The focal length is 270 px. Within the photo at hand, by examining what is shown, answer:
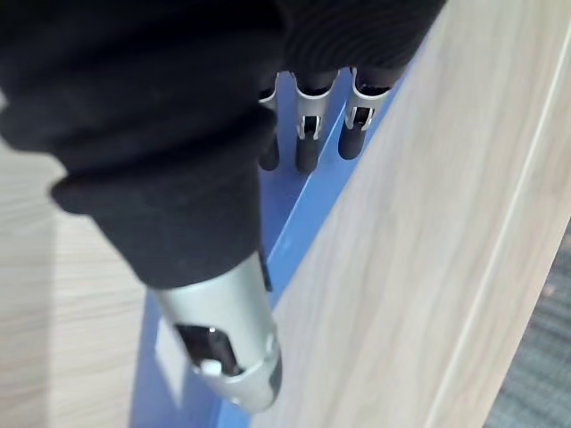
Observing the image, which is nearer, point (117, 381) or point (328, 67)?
point (328, 67)

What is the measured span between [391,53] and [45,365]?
1.425 ft

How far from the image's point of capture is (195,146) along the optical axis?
0.142 feet

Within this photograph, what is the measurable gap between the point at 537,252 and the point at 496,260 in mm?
23

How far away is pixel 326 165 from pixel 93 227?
287 mm

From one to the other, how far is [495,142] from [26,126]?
0.173m

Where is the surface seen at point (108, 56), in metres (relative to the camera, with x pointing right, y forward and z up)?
(-0.023, 0.037, 0.023)

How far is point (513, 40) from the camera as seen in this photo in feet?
0.413

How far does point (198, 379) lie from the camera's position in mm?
200

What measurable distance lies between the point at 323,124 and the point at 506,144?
0.296ft

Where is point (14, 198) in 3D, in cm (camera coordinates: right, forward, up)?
(-25.1, 25.8, 2.4)

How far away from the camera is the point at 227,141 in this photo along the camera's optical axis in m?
0.046

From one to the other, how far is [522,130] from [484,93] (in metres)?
0.026

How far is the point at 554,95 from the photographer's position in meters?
0.126

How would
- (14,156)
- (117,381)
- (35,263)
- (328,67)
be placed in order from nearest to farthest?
1. (328,67)
2. (14,156)
3. (35,263)
4. (117,381)

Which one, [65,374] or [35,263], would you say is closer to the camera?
[35,263]

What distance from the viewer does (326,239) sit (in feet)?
0.564

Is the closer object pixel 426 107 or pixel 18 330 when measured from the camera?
pixel 426 107

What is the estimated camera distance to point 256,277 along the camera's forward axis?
6.0 centimetres

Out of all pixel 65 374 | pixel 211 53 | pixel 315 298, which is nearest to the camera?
pixel 211 53

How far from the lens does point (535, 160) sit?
13.6 centimetres

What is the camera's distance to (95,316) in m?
0.332

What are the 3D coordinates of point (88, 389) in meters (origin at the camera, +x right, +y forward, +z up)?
(-0.243, 0.348, -0.214)
